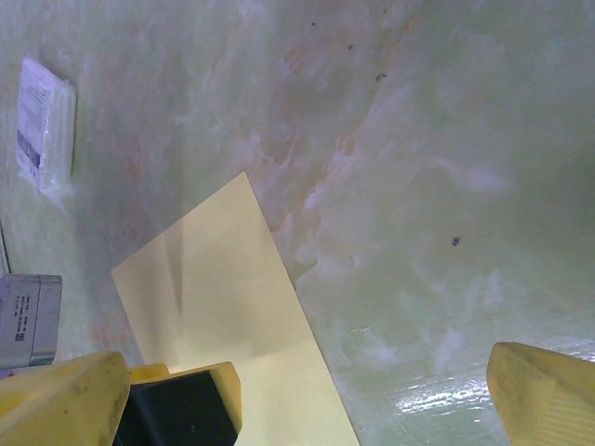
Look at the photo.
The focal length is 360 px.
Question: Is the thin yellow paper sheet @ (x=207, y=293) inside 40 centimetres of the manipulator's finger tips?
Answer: yes

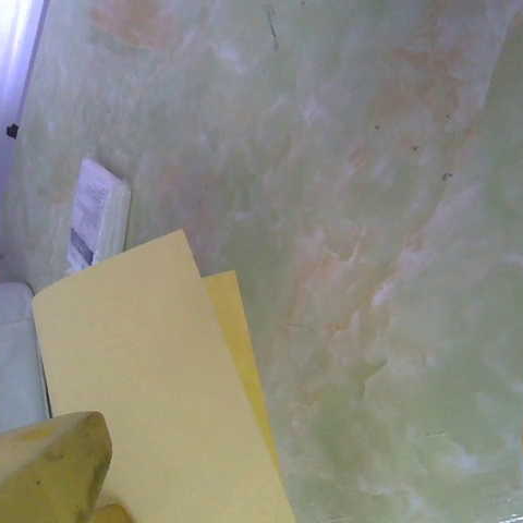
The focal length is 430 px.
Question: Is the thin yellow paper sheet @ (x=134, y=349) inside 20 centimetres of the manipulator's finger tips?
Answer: yes

